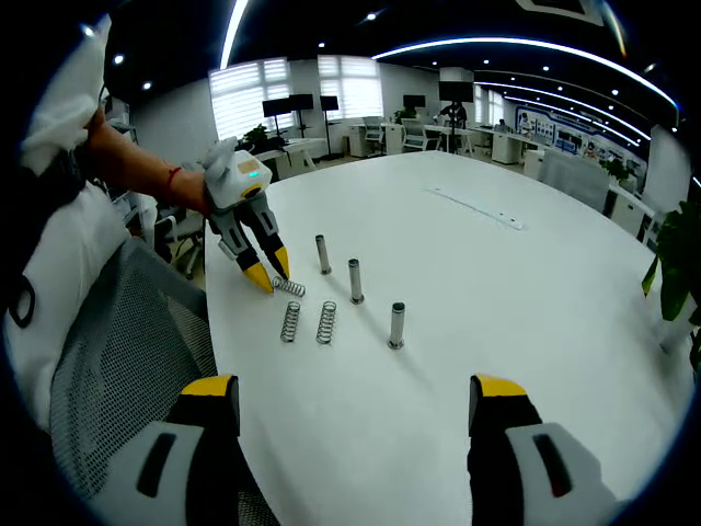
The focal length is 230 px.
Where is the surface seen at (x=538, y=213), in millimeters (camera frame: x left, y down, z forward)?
(-501, -160, 468)

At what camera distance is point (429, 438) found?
150 millimetres

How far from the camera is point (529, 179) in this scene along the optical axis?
747mm

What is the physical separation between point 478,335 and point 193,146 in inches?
191.49

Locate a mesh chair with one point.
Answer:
(122,363)

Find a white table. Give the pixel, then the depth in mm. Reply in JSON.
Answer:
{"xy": [526, 330], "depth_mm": 217}

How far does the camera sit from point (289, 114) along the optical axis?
3.76 meters

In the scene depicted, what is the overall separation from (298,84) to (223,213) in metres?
5.00

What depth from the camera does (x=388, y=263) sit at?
34.6cm

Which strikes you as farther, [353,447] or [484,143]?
[484,143]

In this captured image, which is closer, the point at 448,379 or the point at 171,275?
the point at 448,379

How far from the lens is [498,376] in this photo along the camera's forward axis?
0.600 ft

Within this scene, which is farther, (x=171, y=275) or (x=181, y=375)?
(x=171, y=275)

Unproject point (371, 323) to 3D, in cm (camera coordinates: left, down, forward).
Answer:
(-2.0, 6.0, 25.9)

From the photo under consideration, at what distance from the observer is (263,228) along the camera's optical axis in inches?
11.82

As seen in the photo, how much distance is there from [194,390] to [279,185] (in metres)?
0.80

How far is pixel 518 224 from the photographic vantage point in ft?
1.38

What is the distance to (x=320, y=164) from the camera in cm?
430.2

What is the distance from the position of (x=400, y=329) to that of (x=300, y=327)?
0.12 m
